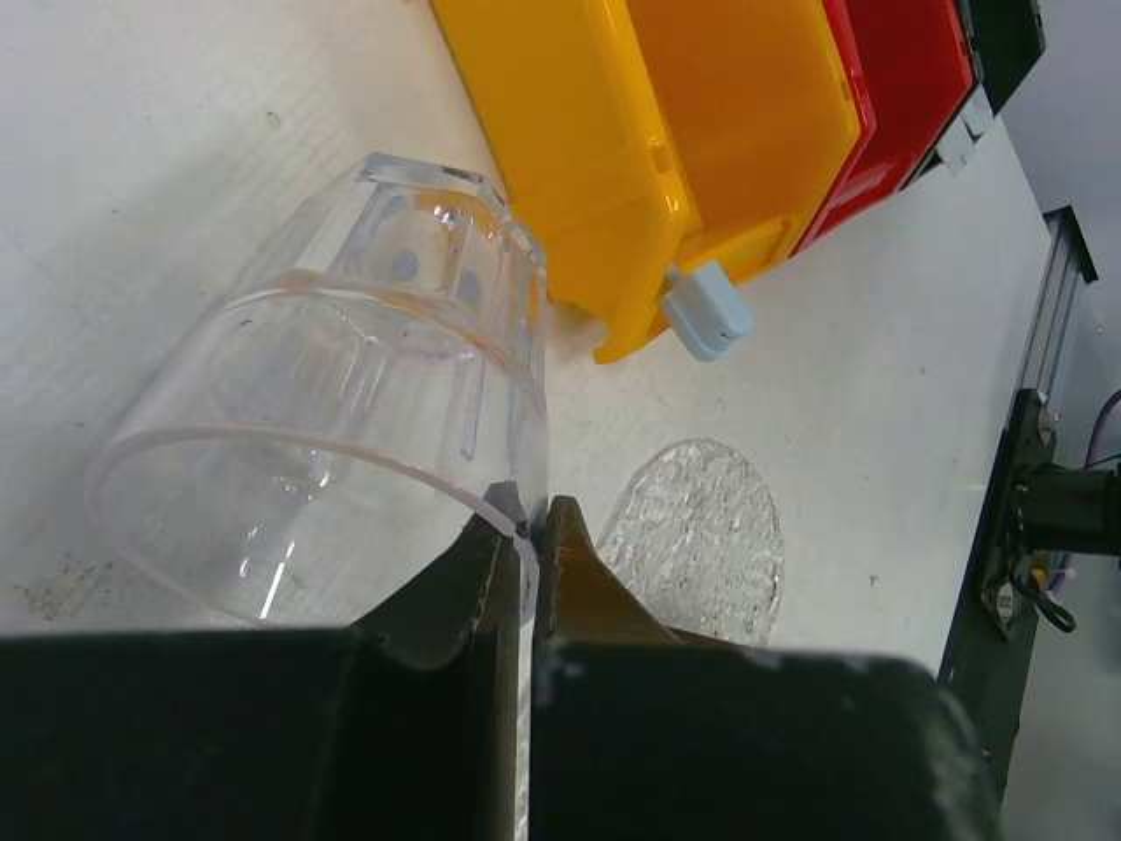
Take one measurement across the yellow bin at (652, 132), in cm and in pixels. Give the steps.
Real size ≈ 13.1 cm
Edges: (506, 187), (839, 56)
Apparent size = sqrt((839 - 506)^2 + (187 - 56)^2) = 358 px
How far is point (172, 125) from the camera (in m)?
0.186
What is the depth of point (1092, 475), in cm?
48.9
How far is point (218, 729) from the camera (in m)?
0.031
